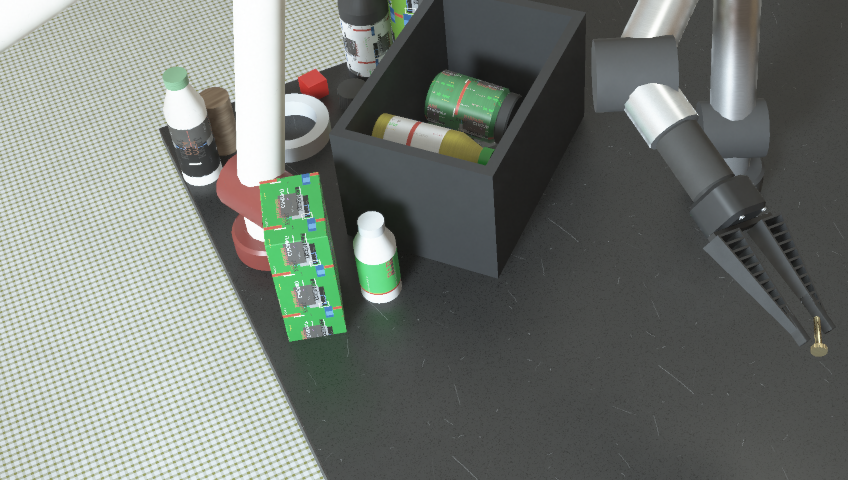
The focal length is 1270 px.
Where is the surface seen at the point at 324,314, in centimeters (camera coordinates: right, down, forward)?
(-11.2, 8.4, 143.4)

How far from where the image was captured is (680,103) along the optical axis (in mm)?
1173

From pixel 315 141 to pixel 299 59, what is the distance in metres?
1.24

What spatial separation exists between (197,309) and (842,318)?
1311 mm

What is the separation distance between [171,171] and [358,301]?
1249mm

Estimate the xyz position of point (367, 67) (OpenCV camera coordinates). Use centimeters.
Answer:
(-7.7, -23.4, 172.7)

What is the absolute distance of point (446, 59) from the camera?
66.30 inches

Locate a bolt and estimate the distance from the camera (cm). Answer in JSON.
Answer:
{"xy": [818, 346], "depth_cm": 110.7}

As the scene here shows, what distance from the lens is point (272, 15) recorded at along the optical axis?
4.360 feet

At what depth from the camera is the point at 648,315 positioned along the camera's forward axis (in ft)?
4.74

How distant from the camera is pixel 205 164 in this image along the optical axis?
1621 millimetres

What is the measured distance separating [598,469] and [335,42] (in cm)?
175.1

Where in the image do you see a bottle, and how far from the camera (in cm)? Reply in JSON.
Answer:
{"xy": [376, 259], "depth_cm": 143.1}

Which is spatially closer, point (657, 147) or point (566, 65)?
point (657, 147)

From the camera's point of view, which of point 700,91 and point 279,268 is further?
point 700,91

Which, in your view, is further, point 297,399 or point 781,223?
point 297,399

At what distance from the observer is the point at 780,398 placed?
1356mm

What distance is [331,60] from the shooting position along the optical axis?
284.0 cm

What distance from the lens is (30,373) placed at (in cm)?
231.1
